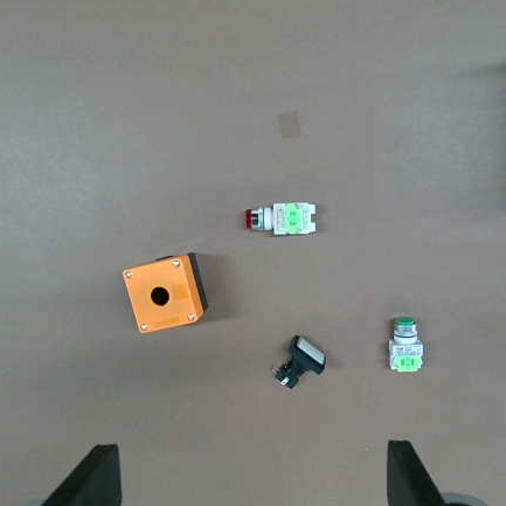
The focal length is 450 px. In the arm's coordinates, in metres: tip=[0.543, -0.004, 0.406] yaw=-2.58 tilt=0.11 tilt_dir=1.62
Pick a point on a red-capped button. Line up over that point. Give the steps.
Red-capped button: at (282, 217)
Where the gripper would land: (294, 268)
Gap right in the image ≈ -0.013 m
Gap up in the image ≈ 0.065 m
Image right, in the arm's axes = (cos(yaw), sin(yaw)) = (cos(-2.58), sin(-2.58)) = (-0.846, -0.533)
Image up, in the arm's axes = (-sin(yaw), cos(yaw)) = (0.533, -0.846)
Move = gap right · image right + gap up · image up = -0.013 · (-0.846, -0.533) + 0.065 · (0.533, -0.846) = (0.046, -0.048) m
New position = tip + move = (0.543, -0.004) + (0.046, -0.048) = (0.589, -0.052) m
Distance to move = √(0.046² + (-0.048)²) = 0.066 m
Lined up to begin with (within 0.02 m)? 0.066 ≥ 0.02, so no
